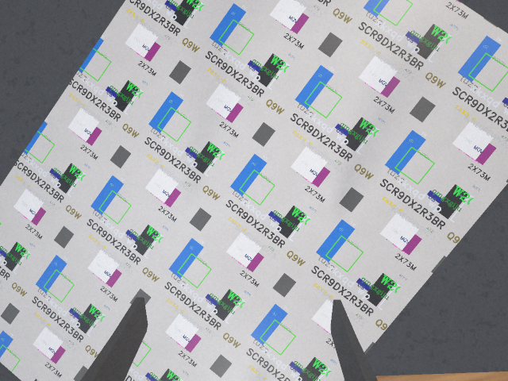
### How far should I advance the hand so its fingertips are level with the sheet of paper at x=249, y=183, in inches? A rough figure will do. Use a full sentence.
For the fingertips to be even with the sheet of paper at x=249, y=183, the arm must advance 2 in.

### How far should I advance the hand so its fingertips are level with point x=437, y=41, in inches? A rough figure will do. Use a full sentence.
For the fingertips to be even with point x=437, y=41, the arm must advance 3 in.

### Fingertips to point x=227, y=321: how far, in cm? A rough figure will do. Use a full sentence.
Measured at the fingertips, my distance to point x=227, y=321 is 5 cm.

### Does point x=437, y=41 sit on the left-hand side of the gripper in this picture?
no

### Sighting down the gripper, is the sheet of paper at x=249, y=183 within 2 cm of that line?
no

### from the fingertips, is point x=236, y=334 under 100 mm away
yes

